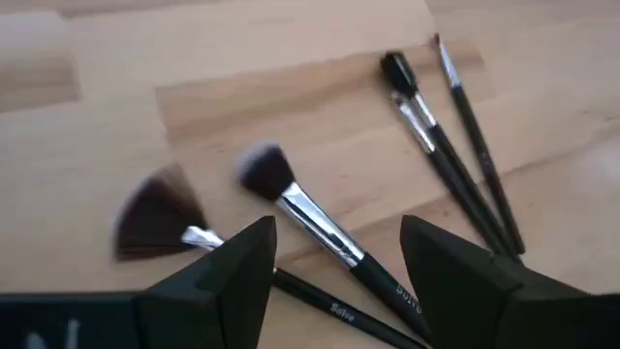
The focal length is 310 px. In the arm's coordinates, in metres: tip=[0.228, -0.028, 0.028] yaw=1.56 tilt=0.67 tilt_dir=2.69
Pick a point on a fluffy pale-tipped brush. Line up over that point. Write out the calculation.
Fluffy pale-tipped brush: at (290, 199)
Spot straight below the gripper: (306, 238)
Gap right in the picture ≈ -0.009 m
Gap up in the picture ≈ 0.018 m
Picture right, in the arm's axes = (cos(yaw), sin(yaw)) = (cos(1.56), sin(1.56)) = (0.011, 1.000)
Picture up, in the arm's axes = (-sin(yaw), cos(yaw)) = (-1.000, 0.011)
Move = gap right × picture right + gap up × picture up = -0.009 × (0.011, 1.000) + 0.018 × (-1.000, 0.011) = (-0.018, -0.009) m
New position = tip + move = (0.228, -0.028) + (-0.018, -0.009) = (0.210, -0.037) m
Length of the move = √((-0.018)² + (-0.009)²) = 0.02012 m
Already lined up (within 0.02 m)? 0.02012 ≥ 0.02, so no
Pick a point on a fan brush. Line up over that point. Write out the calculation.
Fan brush: at (155, 211)
Spot straight below the gripper: (306, 238)
Gap right in the picture ≈ -0.066 m
Gap up in the picture ≈ 0.010 m
Picture right, in the arm's axes = (cos(yaw), sin(yaw)) = (cos(1.56), sin(1.56)) = (0.011, 1.000)
Picture up, in the arm's axes = (-sin(yaw), cos(yaw)) = (-1.000, 0.011)
Move = gap right × picture right + gap up × picture up = -0.066 × (0.011, 1.000) + 0.010 × (-1.000, 0.011) = (-0.011, -0.066) m
New position = tip + move = (0.228, -0.028) + (-0.011, -0.066) = (0.217, -0.094) m
Length of the move = √((-0.011)² + (-0.066)²) = 0.067 m
Already lined up (within 0.02 m)? 0.067 ≥ 0.02, so no
